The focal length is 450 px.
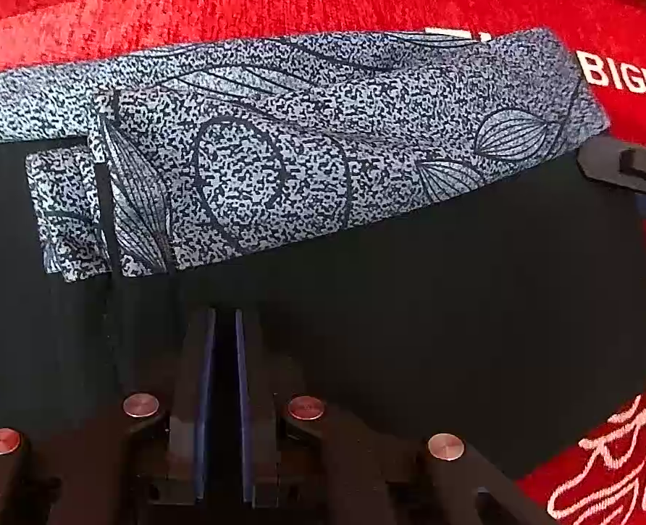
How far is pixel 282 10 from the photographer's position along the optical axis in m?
0.18

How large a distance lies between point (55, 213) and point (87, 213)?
0.038ft

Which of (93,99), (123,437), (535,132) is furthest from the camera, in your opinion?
(535,132)

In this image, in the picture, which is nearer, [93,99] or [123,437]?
[123,437]

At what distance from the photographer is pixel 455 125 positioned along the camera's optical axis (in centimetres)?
16.3

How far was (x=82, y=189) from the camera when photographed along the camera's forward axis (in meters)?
0.12

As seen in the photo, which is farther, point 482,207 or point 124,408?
point 482,207

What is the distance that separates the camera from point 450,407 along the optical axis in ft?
0.49

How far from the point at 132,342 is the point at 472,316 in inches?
4.60

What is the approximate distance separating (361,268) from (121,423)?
0.10 m

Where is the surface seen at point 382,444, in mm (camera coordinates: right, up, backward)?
(13, -35, -81)

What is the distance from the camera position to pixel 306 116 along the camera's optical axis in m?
0.14

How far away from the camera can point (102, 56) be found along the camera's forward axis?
0.16m

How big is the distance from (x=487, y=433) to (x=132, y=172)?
154mm

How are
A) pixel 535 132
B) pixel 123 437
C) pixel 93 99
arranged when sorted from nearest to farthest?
pixel 123 437 < pixel 93 99 < pixel 535 132

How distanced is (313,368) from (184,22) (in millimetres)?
157

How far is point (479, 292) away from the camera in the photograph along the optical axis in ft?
0.52

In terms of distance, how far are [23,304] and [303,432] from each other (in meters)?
0.10

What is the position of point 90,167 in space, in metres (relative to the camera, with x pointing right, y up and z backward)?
(-0.072, 0.029, -0.123)

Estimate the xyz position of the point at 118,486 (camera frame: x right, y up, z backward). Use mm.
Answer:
(-30, -37, -59)

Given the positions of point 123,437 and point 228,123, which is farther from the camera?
point 228,123

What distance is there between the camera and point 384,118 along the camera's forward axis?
0.15 m

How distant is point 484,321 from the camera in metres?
0.16
